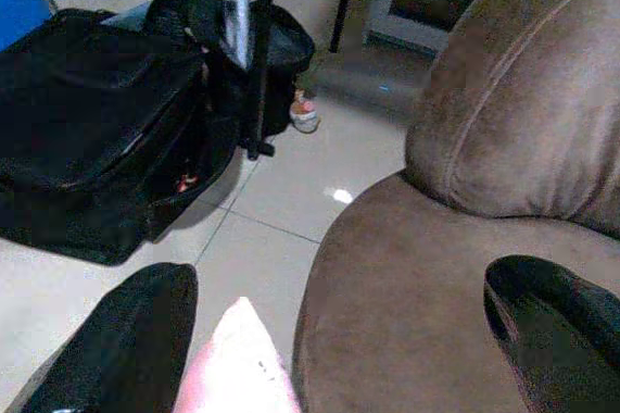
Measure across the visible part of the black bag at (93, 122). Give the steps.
Real size ≈ 50.0 cm
Opposite edges: (53, 250), (124, 29)
Size in pixels = √((124 − 53)² + (250 − 29)²) = 232 px
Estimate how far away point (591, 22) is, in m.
0.41
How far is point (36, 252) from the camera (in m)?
0.87
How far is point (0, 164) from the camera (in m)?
0.68
